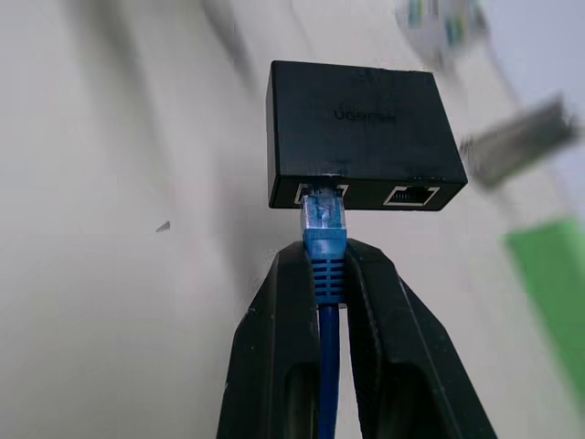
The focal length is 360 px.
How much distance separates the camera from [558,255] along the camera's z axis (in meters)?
0.308

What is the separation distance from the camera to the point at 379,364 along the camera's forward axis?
6.0cm

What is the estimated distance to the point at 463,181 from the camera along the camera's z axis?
102 mm

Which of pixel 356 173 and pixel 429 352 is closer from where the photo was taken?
pixel 429 352

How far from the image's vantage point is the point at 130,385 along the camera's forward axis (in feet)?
0.387

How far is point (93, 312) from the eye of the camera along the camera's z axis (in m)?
0.121

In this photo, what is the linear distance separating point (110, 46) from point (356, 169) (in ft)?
0.459

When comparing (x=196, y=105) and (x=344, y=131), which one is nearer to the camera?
(x=344, y=131)

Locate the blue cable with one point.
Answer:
(325,240)

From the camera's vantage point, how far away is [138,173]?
0.496 feet

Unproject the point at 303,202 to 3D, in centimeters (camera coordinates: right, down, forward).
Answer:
(0.4, -0.4, 9.8)

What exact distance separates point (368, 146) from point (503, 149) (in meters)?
0.290

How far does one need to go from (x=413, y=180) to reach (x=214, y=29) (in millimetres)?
172

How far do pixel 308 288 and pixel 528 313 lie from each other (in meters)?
0.343

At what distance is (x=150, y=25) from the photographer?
0.608 ft

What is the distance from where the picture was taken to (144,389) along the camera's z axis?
4.72 inches

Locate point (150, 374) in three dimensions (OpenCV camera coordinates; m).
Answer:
(-0.047, 0.053, 0.123)

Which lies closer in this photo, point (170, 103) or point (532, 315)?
point (170, 103)
